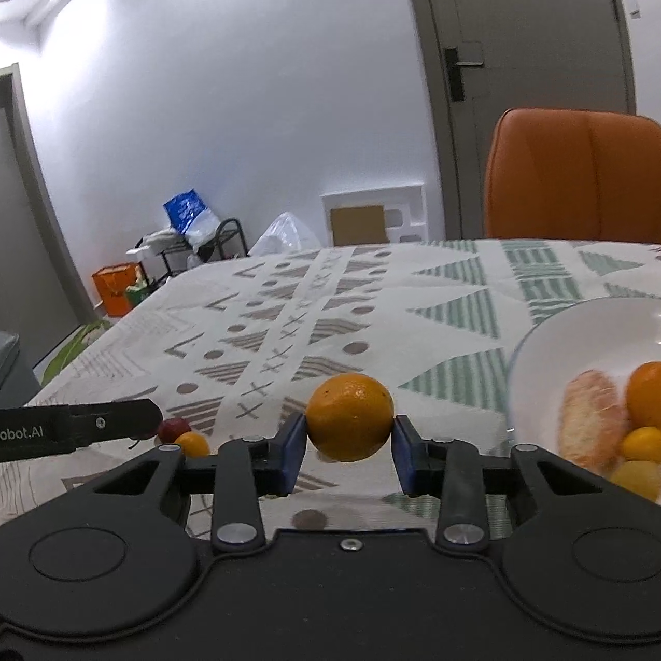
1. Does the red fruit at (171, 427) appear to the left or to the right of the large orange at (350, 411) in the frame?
left
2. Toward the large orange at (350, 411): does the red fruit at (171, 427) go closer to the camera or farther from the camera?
closer
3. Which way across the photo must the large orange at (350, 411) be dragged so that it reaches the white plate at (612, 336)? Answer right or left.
right
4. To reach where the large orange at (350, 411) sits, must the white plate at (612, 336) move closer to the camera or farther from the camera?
closer
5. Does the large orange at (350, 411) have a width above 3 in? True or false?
False.
